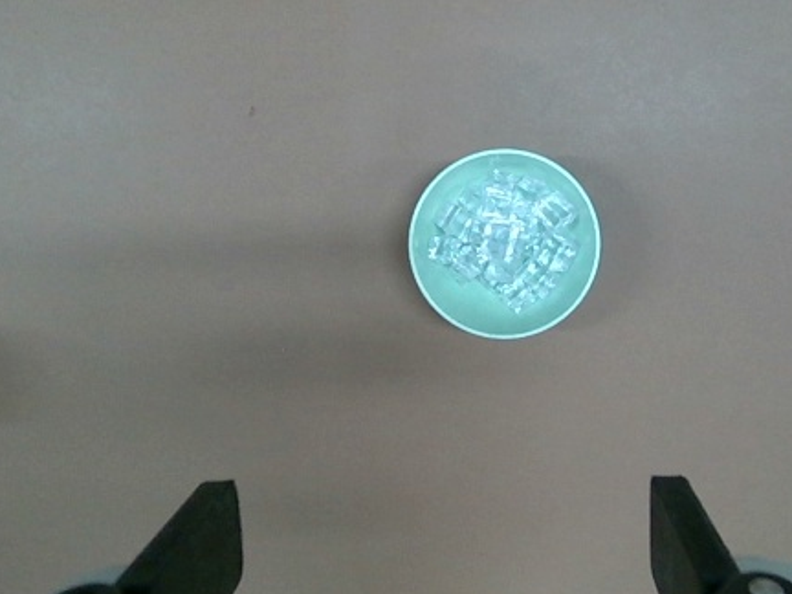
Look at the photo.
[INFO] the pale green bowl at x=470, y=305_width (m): 0.135
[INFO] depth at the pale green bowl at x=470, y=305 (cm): 52.3
